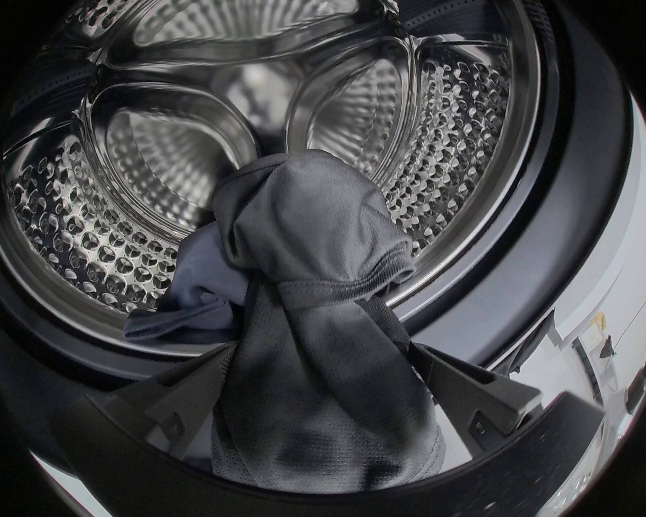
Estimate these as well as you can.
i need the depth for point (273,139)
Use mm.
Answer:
184mm
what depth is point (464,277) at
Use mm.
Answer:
105mm
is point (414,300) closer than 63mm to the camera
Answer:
nope
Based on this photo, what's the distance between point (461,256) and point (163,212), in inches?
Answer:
14.9in
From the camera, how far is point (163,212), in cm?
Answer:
21.3cm
